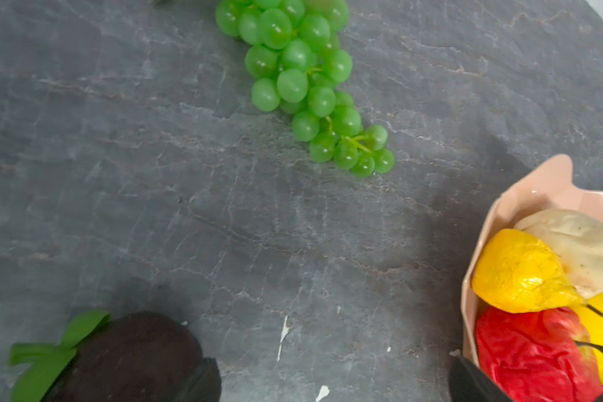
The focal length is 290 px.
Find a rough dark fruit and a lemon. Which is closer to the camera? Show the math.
Rough dark fruit: pixel (134, 361), depth ≈ 11.4 cm
Lemon: pixel (520, 279), depth ≈ 17.6 cm
Compare the depths: 11.4 < 17.6
Answer: rough dark fruit
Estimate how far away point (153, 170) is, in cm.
17.2
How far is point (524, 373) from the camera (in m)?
0.187
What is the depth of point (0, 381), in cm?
13.4
